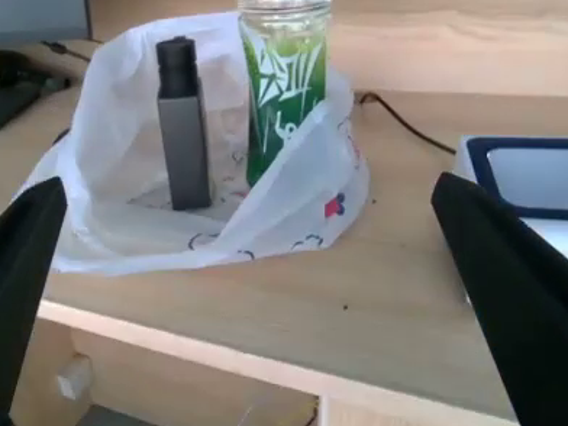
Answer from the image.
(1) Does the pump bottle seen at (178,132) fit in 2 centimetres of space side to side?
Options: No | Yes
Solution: No
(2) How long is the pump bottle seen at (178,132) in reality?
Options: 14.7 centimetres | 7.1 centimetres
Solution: 14.7 centimetres
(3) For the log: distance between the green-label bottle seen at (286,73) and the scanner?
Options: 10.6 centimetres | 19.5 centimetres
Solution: 19.5 centimetres
